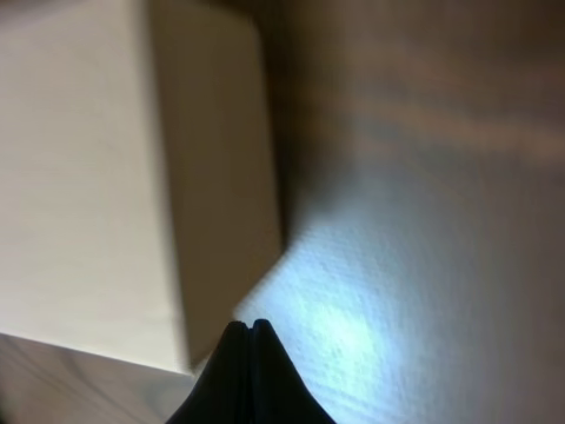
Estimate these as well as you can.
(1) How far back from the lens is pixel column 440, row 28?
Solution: 6.6in.
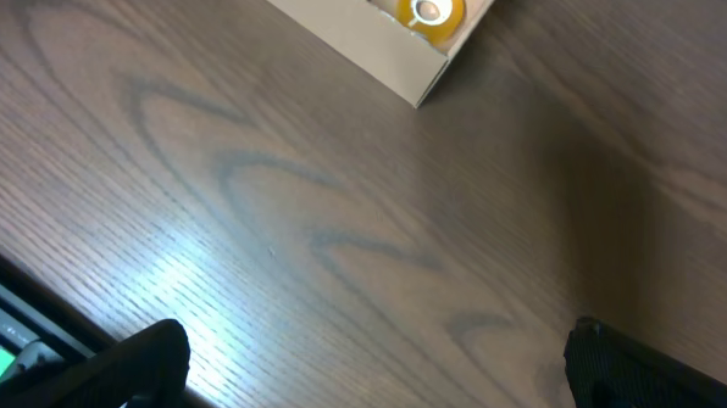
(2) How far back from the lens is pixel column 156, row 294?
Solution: 12.3in.
